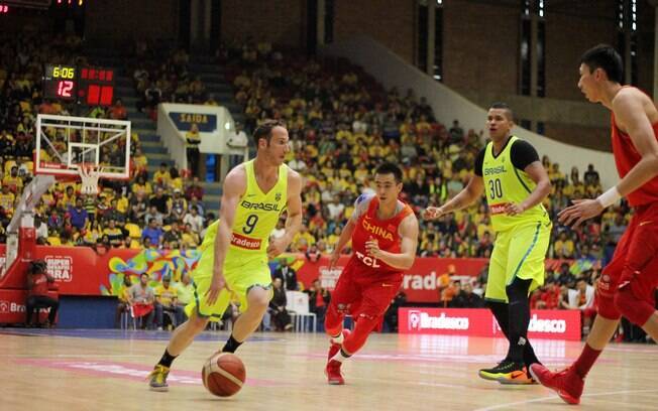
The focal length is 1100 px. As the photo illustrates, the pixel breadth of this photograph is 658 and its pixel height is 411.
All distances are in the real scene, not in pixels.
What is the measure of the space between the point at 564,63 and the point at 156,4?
1604 cm

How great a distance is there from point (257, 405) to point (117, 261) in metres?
16.6

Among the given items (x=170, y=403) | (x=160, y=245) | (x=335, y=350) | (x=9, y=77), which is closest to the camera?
(x=170, y=403)

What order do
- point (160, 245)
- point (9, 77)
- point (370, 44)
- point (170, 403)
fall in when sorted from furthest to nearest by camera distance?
point (370, 44) > point (9, 77) > point (160, 245) > point (170, 403)

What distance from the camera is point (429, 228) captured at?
28391mm

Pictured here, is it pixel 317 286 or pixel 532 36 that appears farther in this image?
pixel 532 36

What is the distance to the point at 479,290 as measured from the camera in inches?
1012

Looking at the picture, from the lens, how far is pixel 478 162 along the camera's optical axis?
1010 centimetres

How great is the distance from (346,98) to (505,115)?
82.5 feet

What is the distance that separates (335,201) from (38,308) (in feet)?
29.1

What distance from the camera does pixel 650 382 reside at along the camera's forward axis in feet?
33.1

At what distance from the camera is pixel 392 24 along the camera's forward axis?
3972 cm

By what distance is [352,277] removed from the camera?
9742 mm

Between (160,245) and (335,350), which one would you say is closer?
(335,350)

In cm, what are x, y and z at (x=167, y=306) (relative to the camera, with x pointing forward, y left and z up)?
(2333, 344, -215)

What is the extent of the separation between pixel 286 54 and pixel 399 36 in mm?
4833

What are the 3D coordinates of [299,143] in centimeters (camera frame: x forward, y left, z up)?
(3055, 83, 173)

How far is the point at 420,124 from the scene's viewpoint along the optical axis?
34281 mm

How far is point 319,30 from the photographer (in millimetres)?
38594

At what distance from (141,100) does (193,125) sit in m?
2.63

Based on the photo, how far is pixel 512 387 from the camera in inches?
356

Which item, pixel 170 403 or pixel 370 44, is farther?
pixel 370 44

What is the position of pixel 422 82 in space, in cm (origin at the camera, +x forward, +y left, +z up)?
(3669, -312, 413)
